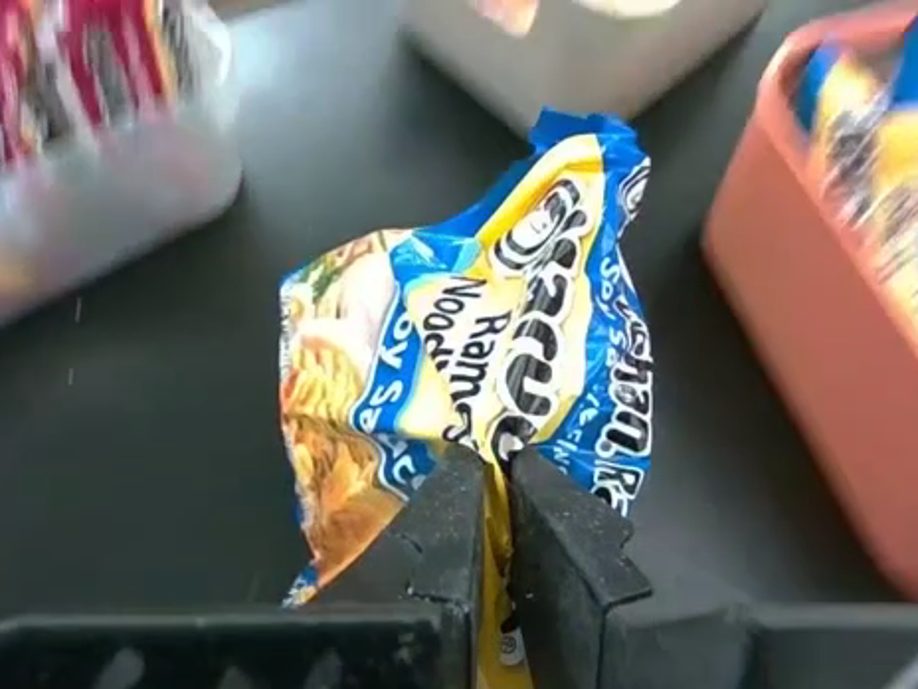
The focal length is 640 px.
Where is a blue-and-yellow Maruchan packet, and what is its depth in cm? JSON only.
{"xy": [469, 297], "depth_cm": 11.9}
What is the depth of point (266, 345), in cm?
24.3
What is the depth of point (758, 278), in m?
0.234
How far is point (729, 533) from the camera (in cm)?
22.7
